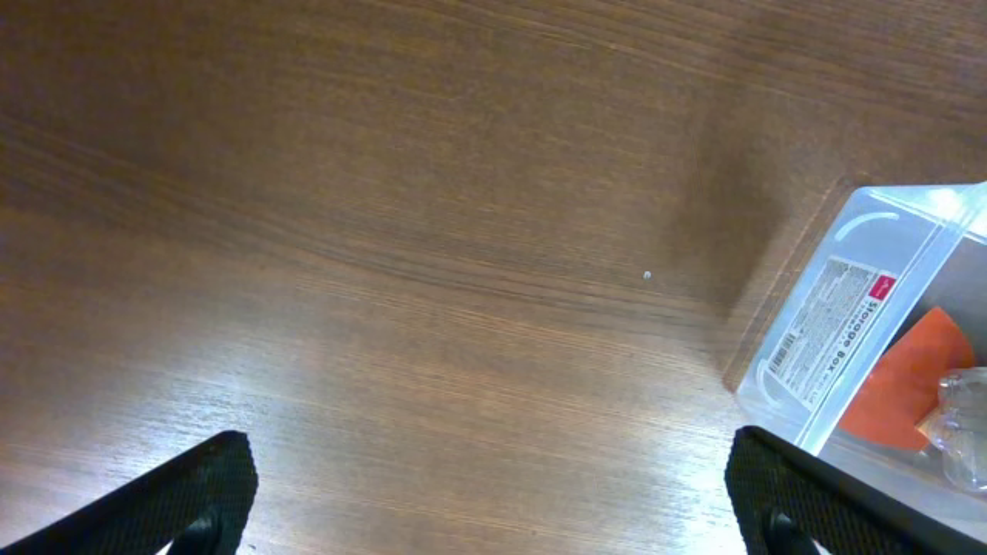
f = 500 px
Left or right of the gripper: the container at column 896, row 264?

Right.

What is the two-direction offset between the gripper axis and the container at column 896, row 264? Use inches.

7.8 inches to the right / 1.1 inches down.

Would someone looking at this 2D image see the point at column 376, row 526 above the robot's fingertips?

No.

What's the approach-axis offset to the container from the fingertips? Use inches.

6.0 inches.

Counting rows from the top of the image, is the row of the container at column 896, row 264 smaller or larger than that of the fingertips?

Smaller.

